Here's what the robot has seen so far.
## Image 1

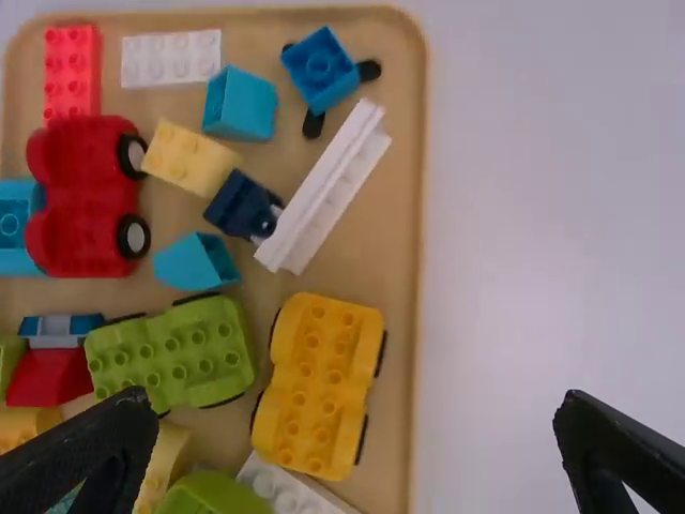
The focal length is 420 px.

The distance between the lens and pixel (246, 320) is 25 cm.
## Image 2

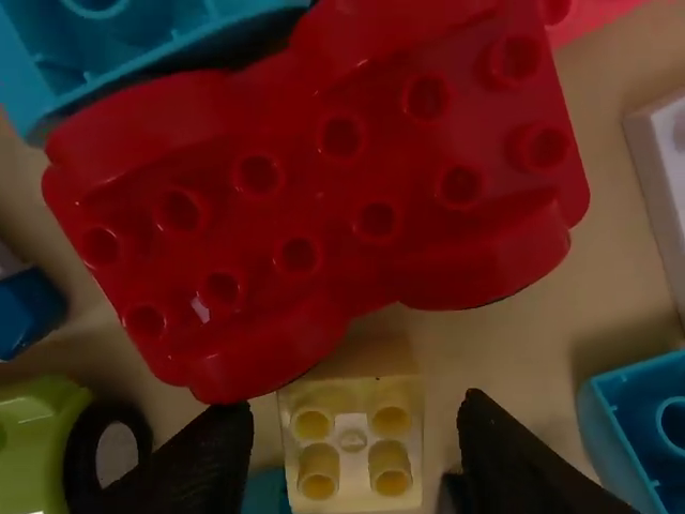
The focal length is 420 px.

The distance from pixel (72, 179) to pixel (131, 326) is 3 cm.
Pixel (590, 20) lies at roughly 8 cm from the camera.
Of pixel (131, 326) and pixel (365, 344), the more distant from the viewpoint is pixel (365, 344).
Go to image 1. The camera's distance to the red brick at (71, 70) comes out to 26 cm.
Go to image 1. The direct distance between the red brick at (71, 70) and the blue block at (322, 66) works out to 16 cm.
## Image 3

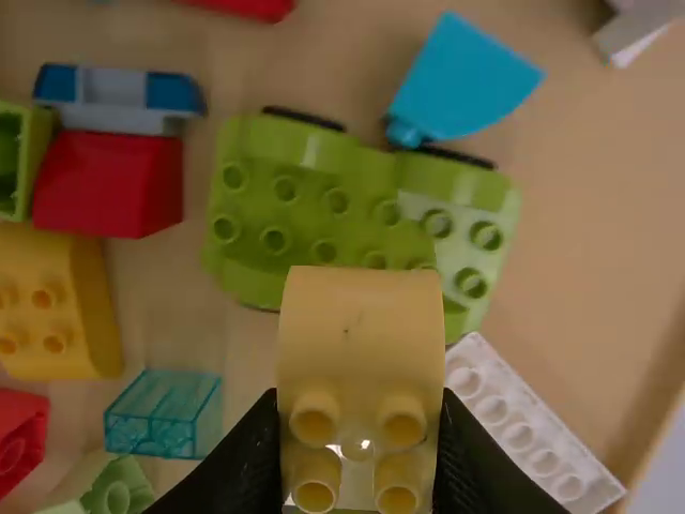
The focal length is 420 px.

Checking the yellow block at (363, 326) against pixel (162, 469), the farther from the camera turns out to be pixel (162, 469).
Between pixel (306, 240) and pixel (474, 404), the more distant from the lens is pixel (474, 404).
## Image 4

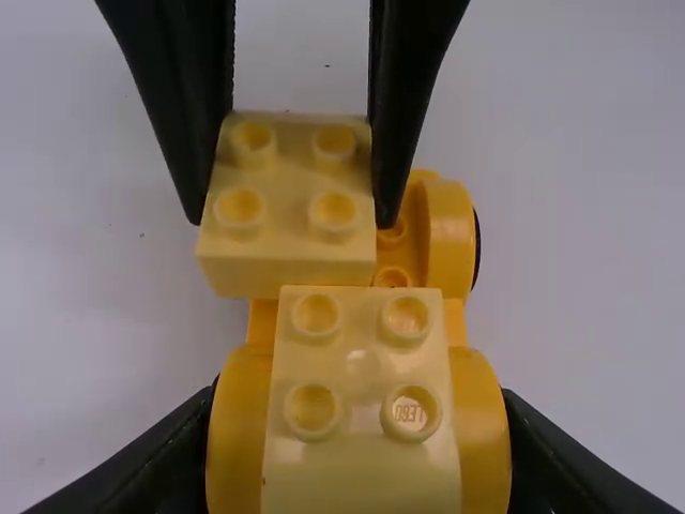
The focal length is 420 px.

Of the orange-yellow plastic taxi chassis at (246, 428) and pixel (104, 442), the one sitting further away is pixel (104, 442).
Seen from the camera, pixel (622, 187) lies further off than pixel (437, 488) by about 9 cm.
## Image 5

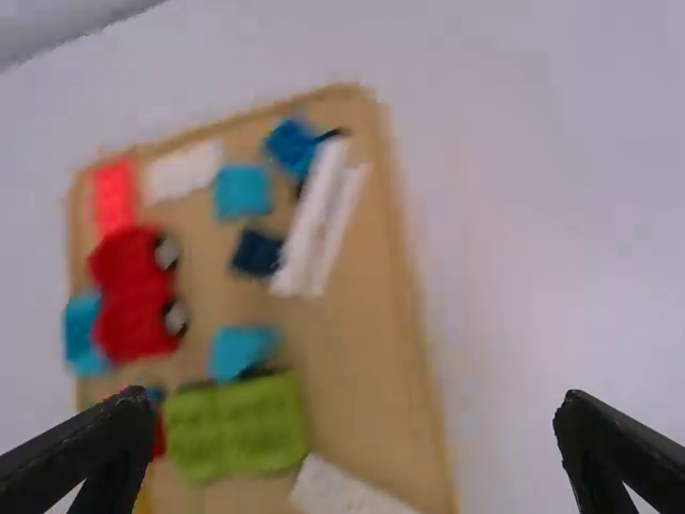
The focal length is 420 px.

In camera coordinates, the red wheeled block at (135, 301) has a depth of 29 cm.
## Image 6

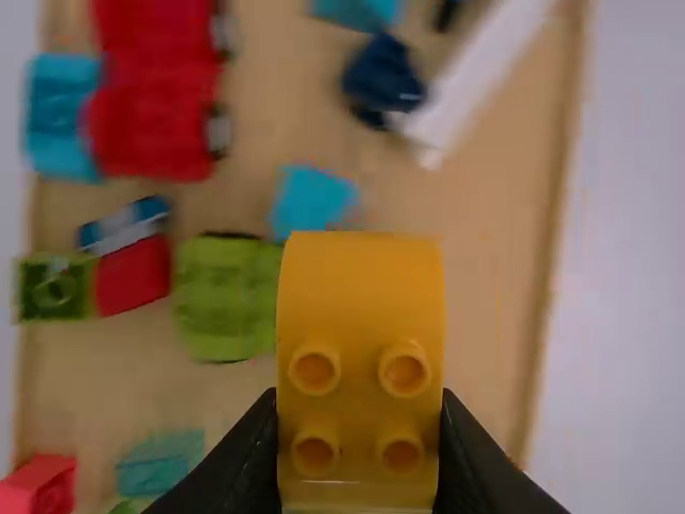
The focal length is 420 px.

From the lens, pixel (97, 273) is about 20 cm away.
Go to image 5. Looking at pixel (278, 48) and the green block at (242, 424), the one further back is pixel (278, 48).
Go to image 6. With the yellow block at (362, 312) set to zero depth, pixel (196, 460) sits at 14 cm.
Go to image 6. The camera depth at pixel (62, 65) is 20 cm.
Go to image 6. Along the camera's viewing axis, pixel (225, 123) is 21 cm out.
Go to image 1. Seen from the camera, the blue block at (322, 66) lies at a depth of 23 cm.
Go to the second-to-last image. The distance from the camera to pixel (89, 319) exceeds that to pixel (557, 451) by 7 cm.
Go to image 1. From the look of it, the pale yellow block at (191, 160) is 24 cm from the camera.
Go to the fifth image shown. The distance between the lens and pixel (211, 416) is 27 cm.
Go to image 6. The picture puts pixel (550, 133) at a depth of 21 cm.
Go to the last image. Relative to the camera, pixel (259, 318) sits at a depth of 20 cm.
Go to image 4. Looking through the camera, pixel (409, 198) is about 11 cm away.
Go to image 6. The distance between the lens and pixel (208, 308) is 20 cm.
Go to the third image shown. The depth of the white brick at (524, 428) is 16 cm.
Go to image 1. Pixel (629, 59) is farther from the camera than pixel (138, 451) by 14 cm.
